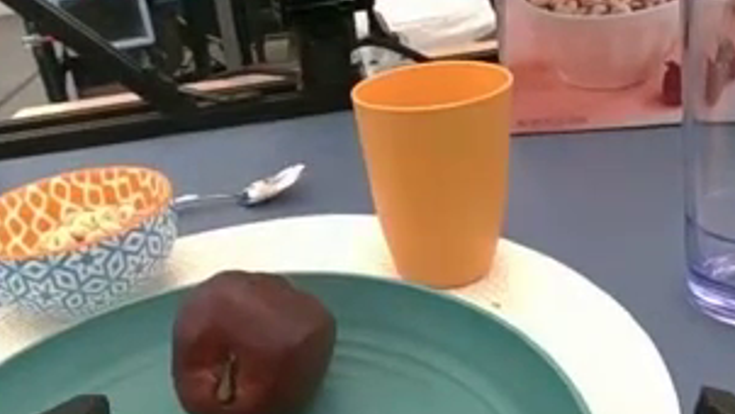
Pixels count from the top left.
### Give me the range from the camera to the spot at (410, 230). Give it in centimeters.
Maybe 40.2 centimetres.

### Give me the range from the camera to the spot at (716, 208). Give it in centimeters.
Maybe 35.2 centimetres.

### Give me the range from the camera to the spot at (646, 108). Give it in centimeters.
Maybe 59.8 centimetres.

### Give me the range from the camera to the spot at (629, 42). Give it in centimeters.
Maybe 58.5 centimetres.

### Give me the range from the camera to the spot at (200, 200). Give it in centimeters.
Maybe 57.0 centimetres.

